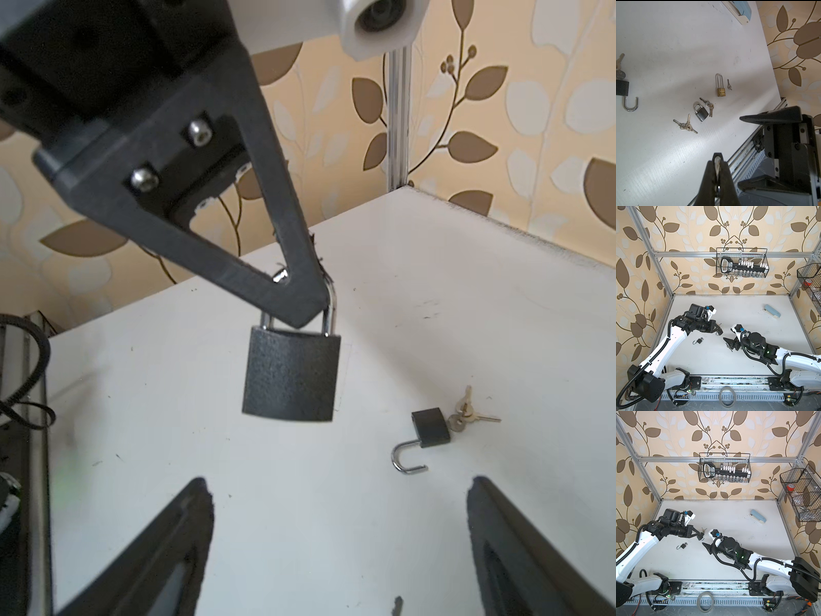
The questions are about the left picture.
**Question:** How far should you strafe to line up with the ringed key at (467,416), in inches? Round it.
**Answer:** right by 5 in

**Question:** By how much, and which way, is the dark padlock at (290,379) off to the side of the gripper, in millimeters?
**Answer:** left by 16 mm

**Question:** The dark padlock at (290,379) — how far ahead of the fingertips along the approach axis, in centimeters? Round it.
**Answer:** approximately 3 cm

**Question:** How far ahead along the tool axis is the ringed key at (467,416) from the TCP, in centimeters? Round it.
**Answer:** approximately 19 cm

